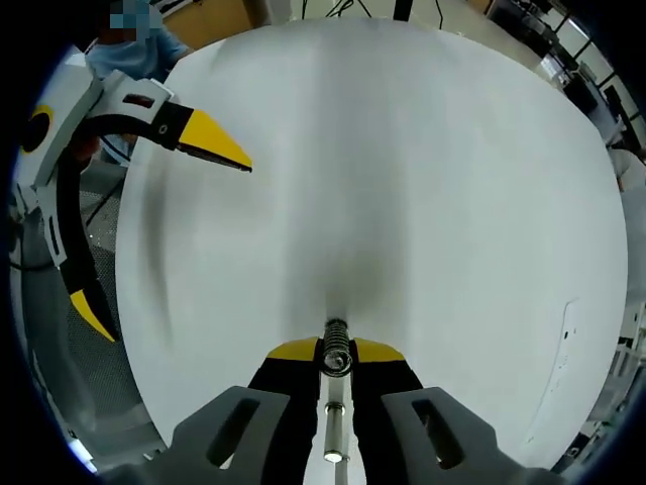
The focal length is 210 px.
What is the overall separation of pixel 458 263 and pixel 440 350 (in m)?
0.07

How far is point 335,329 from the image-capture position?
0.13 metres

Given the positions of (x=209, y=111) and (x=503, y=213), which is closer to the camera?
(x=503, y=213)

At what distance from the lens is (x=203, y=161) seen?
0.540ft

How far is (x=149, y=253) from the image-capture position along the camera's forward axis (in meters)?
0.16

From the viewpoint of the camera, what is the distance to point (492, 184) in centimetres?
15.2

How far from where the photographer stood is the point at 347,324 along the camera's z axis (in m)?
0.15

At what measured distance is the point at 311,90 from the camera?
0.548ft

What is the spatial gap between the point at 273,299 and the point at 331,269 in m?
0.05

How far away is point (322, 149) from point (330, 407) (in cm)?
21.1

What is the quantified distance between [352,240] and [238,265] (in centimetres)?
8.9

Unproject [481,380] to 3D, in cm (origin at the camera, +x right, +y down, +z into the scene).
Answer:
(14.4, 12.8, 13.6)

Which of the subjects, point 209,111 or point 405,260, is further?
point 209,111

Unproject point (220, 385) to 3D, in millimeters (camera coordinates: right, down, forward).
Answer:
(-102, 127, 145)

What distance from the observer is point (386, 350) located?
89 millimetres

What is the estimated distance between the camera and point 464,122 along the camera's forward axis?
0.520 ft

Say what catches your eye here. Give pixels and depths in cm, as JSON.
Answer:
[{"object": "spring", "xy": [335, 358], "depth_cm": 9.2}]
